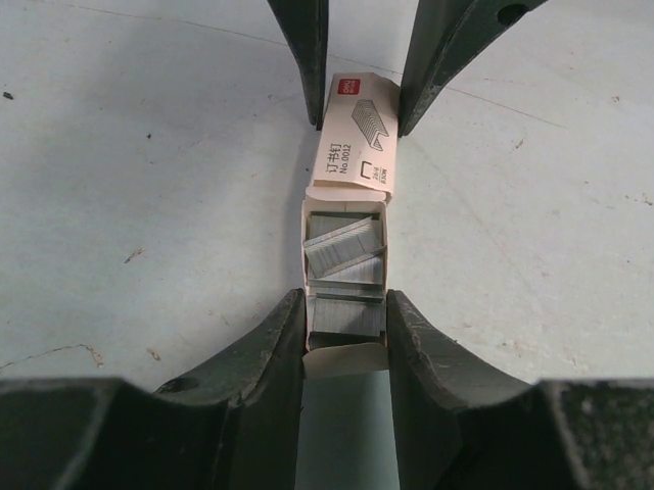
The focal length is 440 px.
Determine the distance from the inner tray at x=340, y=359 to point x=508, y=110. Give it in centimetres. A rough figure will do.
Approx. 14 centimetres
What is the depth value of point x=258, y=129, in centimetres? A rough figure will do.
Approx. 19 centimetres
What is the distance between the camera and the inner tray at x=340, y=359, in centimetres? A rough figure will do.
Approx. 13 centimetres
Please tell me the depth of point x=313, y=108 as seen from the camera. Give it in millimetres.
Approx. 165 millimetres
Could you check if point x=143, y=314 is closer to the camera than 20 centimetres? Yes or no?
Yes
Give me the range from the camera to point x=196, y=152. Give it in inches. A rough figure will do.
Approx. 7 inches
